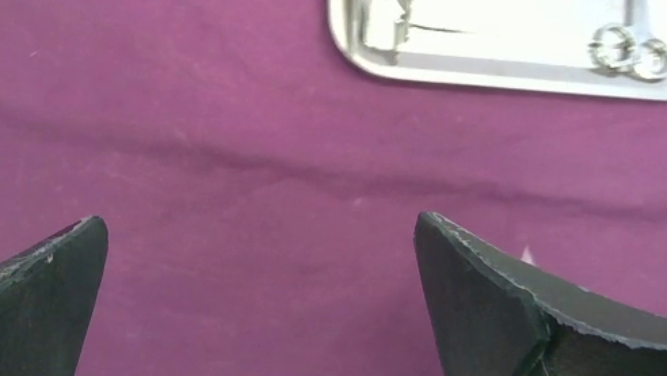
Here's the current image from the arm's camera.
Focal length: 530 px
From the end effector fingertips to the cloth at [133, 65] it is 6.0 in.
